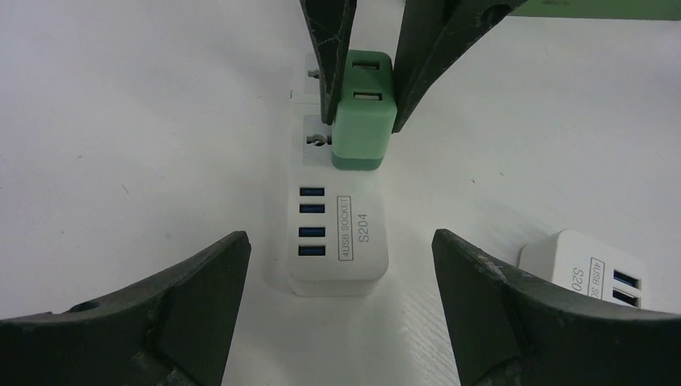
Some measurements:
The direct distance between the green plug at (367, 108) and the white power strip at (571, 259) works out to 12.2 cm.
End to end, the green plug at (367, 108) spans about 5.7 cm.
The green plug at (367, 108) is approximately 2.5 cm in width.
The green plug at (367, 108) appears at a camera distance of 14.6 cm.
